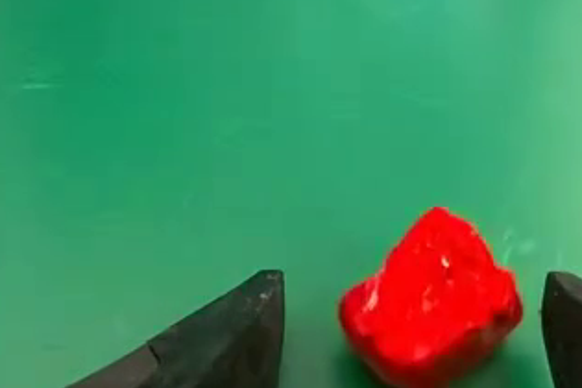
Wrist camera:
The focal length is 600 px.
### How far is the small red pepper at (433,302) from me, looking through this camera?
Roughly 101 millimeters.

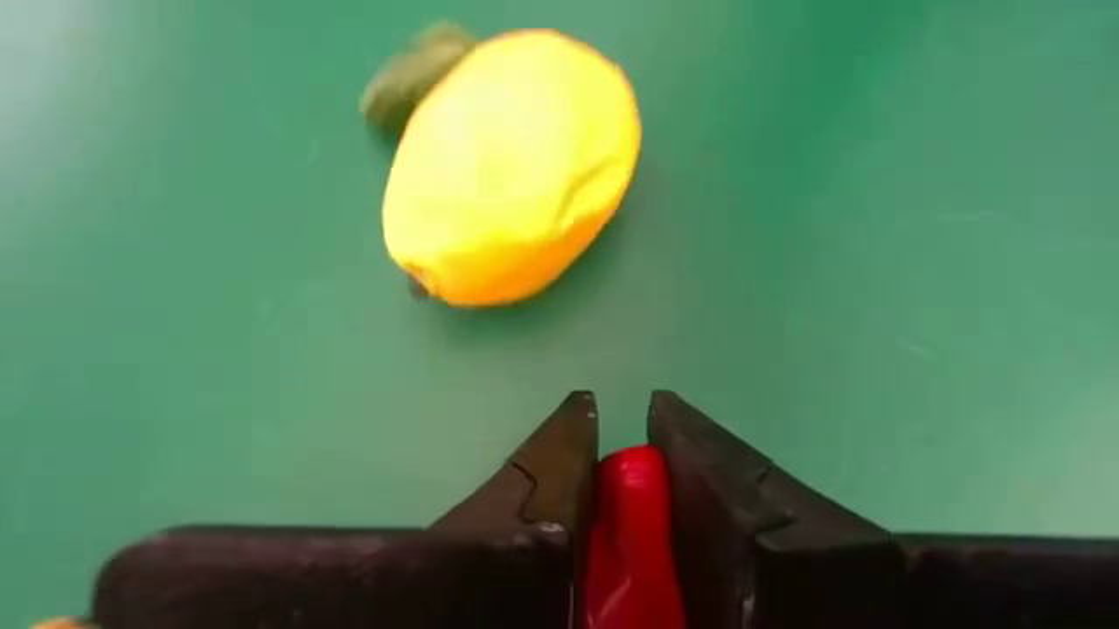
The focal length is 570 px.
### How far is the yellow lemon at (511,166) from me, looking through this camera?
Roughly 106 millimeters.

